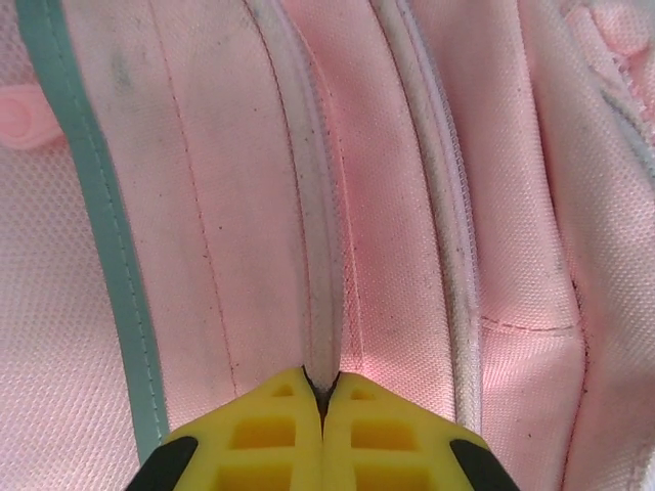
Depth to pixel (417,228), please. The depth is 10.6 cm.
Compute the depth of pixel (350,103) in camera coordinates. About 10.4 cm.
camera distance: pixel (390,421) less than the student bag at (409,205)? Reply YES or NO. YES
Say which is more distant from the camera: pixel (359,390) or pixel (244,277). Farther: pixel (244,277)
Estimate the camera's range to pixel (215,104). Approximately 10.2 cm.
Depth of pixel (182,48) from the viewer? That's 10.2 cm.
